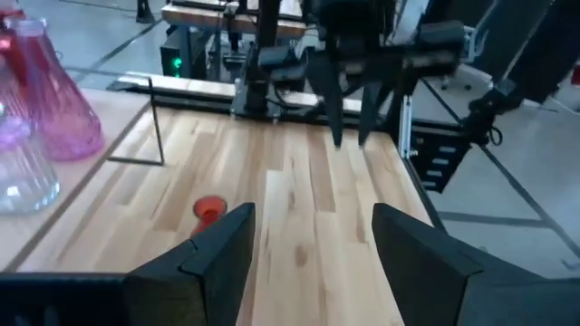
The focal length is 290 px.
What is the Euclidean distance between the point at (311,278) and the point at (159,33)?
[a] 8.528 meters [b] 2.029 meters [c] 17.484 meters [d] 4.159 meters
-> d
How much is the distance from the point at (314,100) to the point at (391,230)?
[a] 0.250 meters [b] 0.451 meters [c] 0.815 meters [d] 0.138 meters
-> c
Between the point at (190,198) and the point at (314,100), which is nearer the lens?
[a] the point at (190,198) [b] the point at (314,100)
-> a
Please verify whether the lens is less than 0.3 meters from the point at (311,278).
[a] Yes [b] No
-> b
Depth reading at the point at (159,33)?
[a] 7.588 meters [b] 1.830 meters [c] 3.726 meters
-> c
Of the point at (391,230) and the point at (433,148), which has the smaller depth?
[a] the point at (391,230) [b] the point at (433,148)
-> a
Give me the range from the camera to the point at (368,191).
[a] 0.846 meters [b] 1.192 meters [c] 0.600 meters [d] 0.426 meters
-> c
